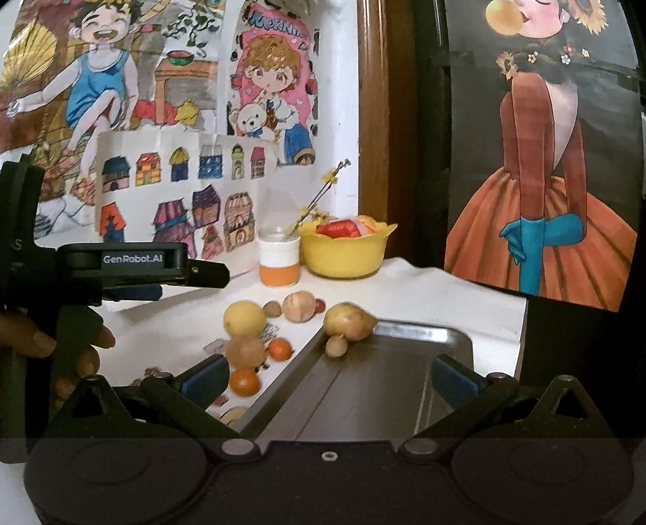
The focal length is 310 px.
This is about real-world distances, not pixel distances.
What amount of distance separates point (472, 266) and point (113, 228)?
2.905 feet

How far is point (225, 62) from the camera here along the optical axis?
458 mm

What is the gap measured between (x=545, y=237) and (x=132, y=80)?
980 millimetres

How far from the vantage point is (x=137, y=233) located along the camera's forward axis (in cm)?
40.4

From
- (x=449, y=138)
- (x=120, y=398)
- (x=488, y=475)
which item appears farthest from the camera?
(x=449, y=138)

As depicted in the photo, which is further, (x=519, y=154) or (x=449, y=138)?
(x=449, y=138)

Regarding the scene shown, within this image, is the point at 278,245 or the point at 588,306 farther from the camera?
the point at 588,306

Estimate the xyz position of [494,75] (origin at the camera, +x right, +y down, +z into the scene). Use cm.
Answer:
(47.1, -53.0, 66.0)

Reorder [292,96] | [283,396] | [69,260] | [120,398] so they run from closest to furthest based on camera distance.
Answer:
[120,398], [69,260], [283,396], [292,96]

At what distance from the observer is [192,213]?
1.528 ft

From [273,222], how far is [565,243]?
76.9 cm

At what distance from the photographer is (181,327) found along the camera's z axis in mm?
440

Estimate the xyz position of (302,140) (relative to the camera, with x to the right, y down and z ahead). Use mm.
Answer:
(-47, -272, 662)

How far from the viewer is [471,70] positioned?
690 millimetres

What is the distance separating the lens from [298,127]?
0.646 metres

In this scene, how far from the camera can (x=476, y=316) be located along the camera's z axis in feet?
1.558

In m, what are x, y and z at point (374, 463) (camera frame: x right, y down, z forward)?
(0.009, 0.037, 0.048)

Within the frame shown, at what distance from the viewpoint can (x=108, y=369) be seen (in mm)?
320

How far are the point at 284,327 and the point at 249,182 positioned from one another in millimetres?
285

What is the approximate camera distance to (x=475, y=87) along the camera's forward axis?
70.3 centimetres

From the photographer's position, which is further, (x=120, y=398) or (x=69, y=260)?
(x=69, y=260)

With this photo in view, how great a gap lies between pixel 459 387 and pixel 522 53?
948 millimetres

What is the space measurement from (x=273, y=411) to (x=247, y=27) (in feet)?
2.083
